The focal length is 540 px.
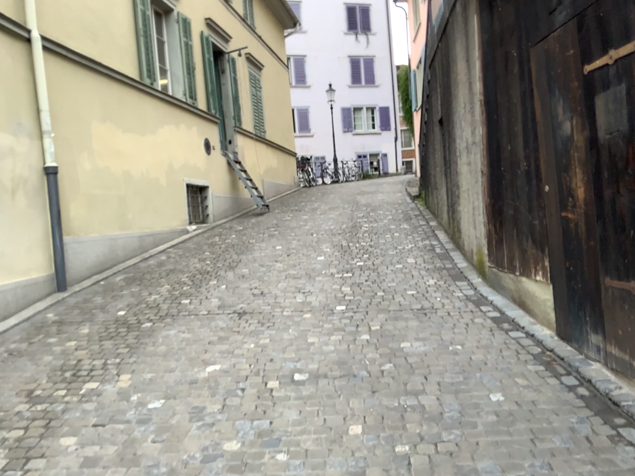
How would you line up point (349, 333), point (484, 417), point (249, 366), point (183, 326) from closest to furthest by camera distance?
point (484, 417), point (249, 366), point (349, 333), point (183, 326)

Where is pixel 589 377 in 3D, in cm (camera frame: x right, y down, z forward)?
(167, 86, 333)

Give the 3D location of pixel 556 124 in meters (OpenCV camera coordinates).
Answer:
(1.61, -0.77, 3.66)

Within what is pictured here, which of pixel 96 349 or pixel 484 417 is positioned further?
pixel 96 349

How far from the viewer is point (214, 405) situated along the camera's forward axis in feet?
10.5

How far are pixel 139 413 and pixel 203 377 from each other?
1.79 ft

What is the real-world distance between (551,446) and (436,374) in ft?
3.06

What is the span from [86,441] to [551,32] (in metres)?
3.78

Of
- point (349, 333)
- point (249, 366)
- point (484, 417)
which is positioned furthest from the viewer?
point (349, 333)

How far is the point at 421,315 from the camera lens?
4595 mm

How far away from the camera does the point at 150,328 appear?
4.69m

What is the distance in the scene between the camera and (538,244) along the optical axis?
4.12 m

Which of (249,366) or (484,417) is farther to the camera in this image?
(249,366)

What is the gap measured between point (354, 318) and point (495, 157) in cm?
194

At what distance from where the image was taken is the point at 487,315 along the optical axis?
4.52 m

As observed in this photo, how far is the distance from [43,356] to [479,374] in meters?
3.31

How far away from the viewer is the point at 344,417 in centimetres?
297

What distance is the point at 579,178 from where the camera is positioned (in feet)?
11.2

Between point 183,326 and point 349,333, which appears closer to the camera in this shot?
point 349,333

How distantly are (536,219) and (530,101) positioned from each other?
88 centimetres

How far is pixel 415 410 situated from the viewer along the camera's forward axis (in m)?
3.03

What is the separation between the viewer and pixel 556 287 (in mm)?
3858

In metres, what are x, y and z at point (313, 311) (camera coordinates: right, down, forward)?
(-0.03, 0.67, 4.93)
